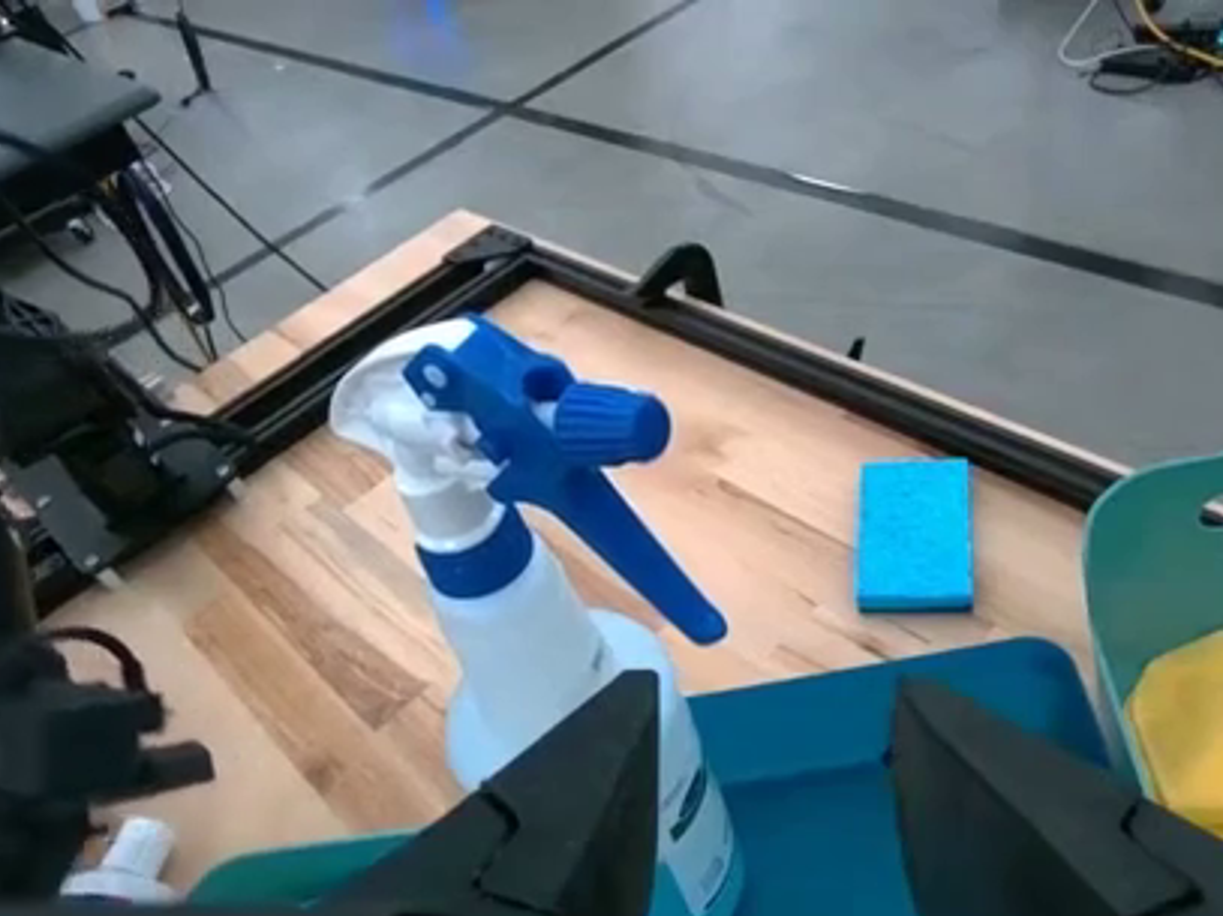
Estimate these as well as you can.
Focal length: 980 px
1. I'm trying to figure out if the spray bottle located at (500, 436) or the blue sponge is closer to the camera. Which?
spray bottle
2. What's the minimum gripper opening that fits around the blue sponge (centimeters)? Roughly is fine. Just the number.
6
